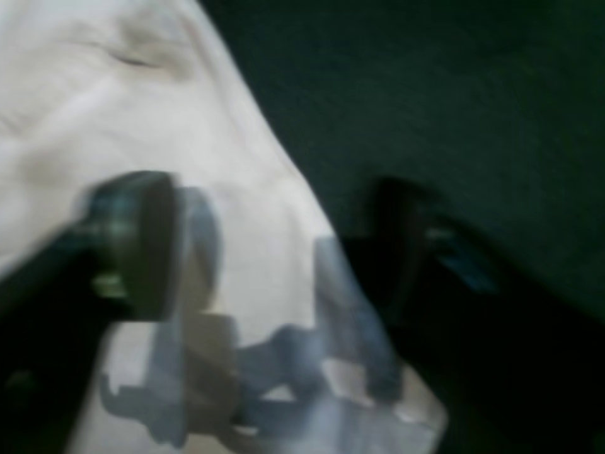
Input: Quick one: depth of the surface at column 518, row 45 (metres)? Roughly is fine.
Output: It's 0.12m away.
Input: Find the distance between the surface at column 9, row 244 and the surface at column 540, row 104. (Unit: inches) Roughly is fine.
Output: Around 7in.
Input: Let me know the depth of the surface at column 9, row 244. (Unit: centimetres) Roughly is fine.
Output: The depth is 11cm.
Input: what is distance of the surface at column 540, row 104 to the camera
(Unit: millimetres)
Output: Roughly 118mm from the viewpoint.
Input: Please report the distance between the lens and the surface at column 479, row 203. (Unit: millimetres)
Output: 121mm from the camera.
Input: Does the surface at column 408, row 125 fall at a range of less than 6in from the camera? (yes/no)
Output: Yes
